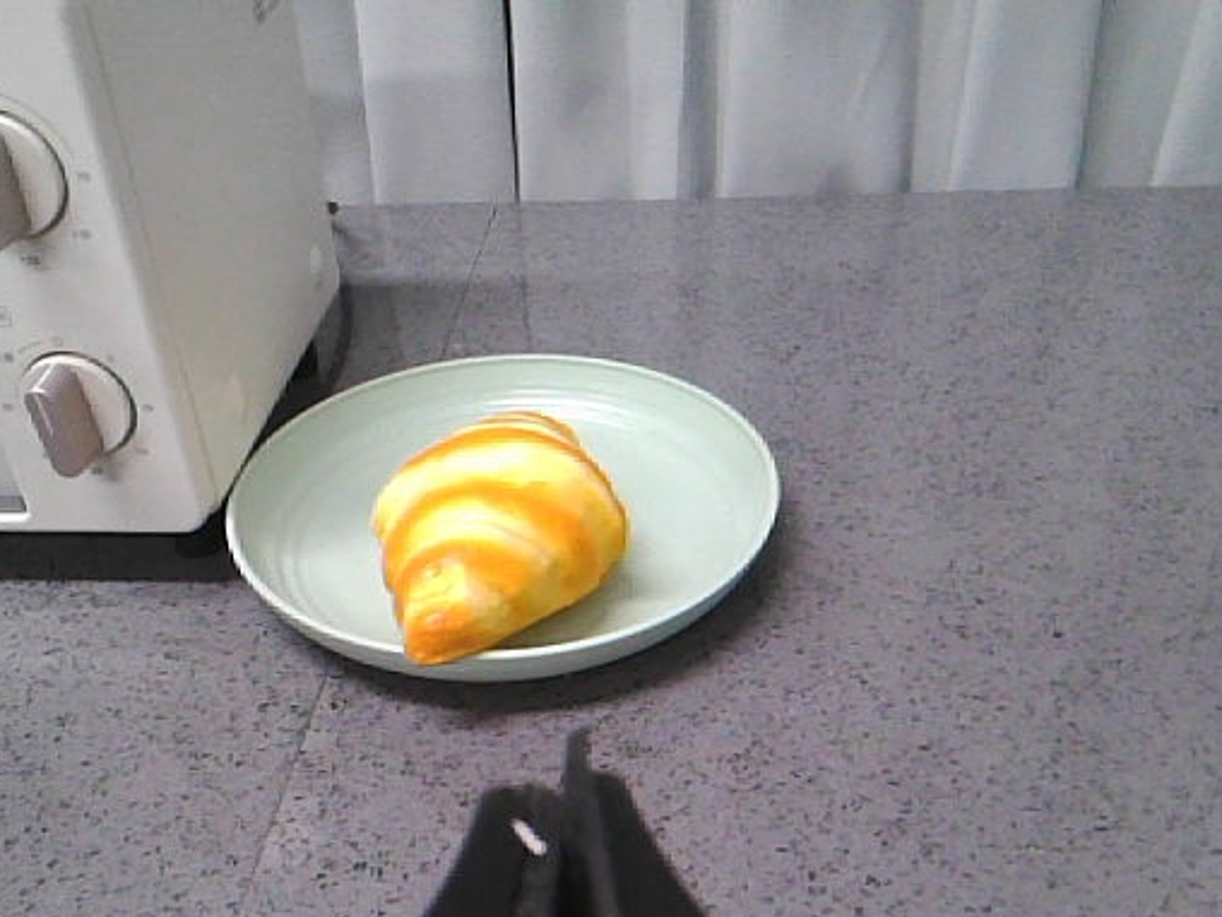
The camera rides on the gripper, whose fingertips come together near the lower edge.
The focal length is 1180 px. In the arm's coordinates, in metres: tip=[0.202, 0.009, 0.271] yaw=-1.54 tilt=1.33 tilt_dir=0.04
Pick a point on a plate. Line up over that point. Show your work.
Plate: at (698, 460)
Spot straight below the gripper: below the picture
Gap right in the picture ~ 0.049 m
Gap up in the picture ~ 0.317 m
Picture right, in the arm's axes = (cos(yaw), sin(yaw)) = (cos(-1.54), sin(-1.54)) = (0.031, -1.000)
Picture up, in the arm's axes = (-sin(yaw), cos(yaw)) = (1.000, 0.031)
Move = gap right * picture right + gap up * picture up = 0.049 * (0.031, -1.000) + 0.317 * (1.000, 0.031) = (0.319, -0.039) m
Goal = tip + move = (0.202, 0.009) + (0.319, -0.039) = (0.521, -0.030) m
Length of the move = sqrt(0.319**2 + (-0.039)**2) = 0.321 m
Lined up before the move (within 0.02 m)? 0.321 >= 0.02, so no
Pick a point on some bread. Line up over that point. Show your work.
Bread: at (496, 537)
Spot straight below the gripper: below the picture
Gap right in the picture ~ -0.022 m
Gap up in the picture ~ 0.213 m
Picture right, in the arm's axes = (cos(yaw), sin(yaw)) = (cos(-1.54), sin(-1.54)) = (0.031, -1.000)
Picture up, in the arm's axes = (-sin(yaw), cos(yaw)) = (1.000, 0.031)
Move = gap right * picture right + gap up * picture up = -0.022 * (0.031, -1.000) + 0.213 * (1.000, 0.031) = (0.212, 0.029) m
Goal = tip + move = (0.202, 0.009) + (0.212, 0.029) = (0.414, 0.038) m
Length of the move = sqrt(0.212**2 + 0.029**2) = 0.214 m
Lined up before the move (within 0.02 m)? 0.214 >= 0.02, so no
